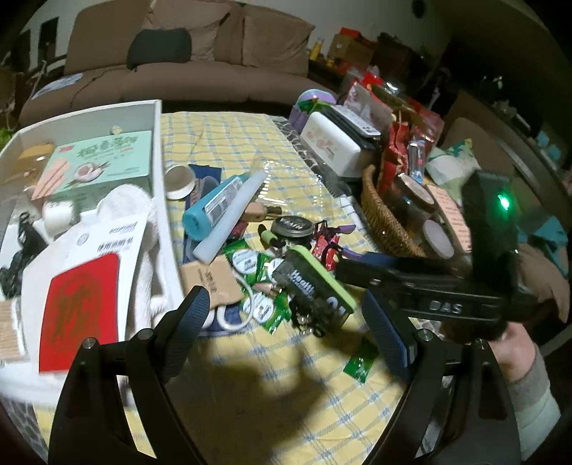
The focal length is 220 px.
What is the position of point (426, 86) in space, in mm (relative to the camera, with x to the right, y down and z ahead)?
(1837, -1872, 1948)

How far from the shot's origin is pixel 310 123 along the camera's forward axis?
0.48m

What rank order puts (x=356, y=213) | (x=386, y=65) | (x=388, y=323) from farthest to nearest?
(x=386, y=65), (x=356, y=213), (x=388, y=323)

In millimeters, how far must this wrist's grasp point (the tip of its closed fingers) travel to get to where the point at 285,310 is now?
117

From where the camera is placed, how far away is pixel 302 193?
0.39m

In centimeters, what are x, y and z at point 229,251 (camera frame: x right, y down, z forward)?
(-6.3, 2.4, 24.5)

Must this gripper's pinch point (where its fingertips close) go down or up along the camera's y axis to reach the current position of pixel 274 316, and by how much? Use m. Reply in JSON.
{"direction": "down", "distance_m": 0.057}

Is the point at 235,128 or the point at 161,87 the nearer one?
the point at 235,128

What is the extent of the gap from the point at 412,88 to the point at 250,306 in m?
2.96

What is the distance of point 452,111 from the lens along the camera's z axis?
1264 millimetres

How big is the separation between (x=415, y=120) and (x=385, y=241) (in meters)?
0.29

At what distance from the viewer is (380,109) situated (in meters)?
0.41

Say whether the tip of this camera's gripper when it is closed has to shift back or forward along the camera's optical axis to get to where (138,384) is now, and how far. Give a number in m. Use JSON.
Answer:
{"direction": "back", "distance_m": 0.087}

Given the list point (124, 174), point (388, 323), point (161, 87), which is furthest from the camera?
point (161, 87)

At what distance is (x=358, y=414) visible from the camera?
0.574 feet

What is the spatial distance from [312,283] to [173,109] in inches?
38.33

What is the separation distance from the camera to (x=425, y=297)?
0.12m

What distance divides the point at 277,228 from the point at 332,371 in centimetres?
19.2

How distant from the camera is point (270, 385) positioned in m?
0.18

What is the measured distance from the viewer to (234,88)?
0.88 metres

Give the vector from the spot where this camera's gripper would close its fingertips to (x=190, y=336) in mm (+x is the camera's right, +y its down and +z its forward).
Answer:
(-42, 13, -45)

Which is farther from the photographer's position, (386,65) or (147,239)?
(386,65)

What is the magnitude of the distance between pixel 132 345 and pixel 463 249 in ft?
1.41

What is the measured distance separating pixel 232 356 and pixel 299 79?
1525 mm

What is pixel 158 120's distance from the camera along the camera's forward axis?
23.7 centimetres

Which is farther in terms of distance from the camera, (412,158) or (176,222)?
(412,158)

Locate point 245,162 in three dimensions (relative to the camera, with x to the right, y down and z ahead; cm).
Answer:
(-7.5, -13.0, 40.1)
